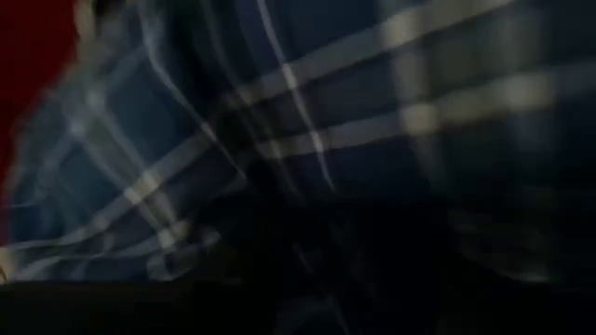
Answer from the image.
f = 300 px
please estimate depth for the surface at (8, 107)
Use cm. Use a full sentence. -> The camera sees the surface at (8, 107) at a depth of 20.9 cm.
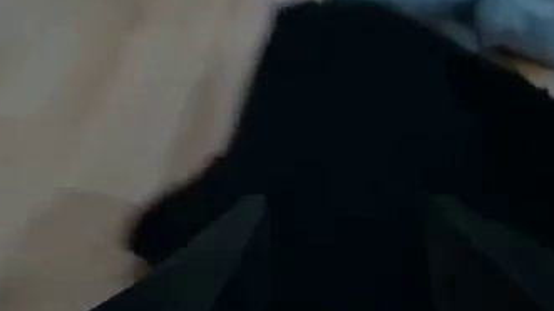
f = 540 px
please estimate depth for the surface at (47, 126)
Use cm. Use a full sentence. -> The camera sees the surface at (47, 126) at a depth of 27.1 cm.
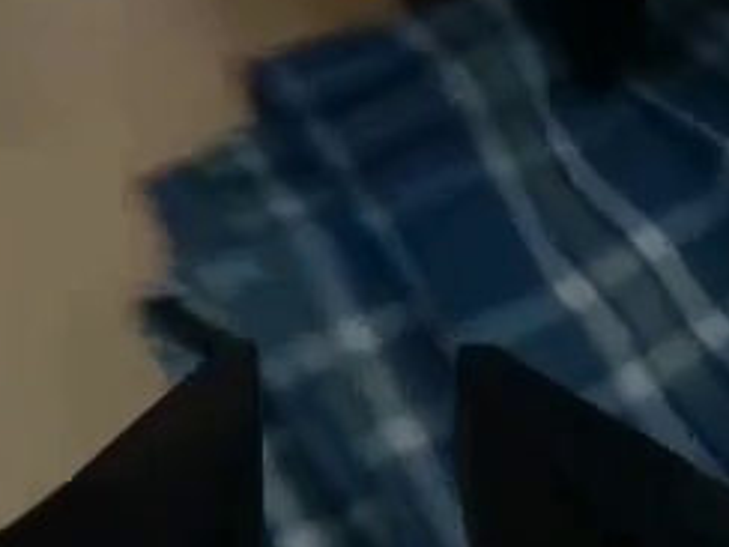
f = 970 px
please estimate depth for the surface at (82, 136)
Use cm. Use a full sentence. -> The camera sees the surface at (82, 136) at a depth of 25.3 cm.
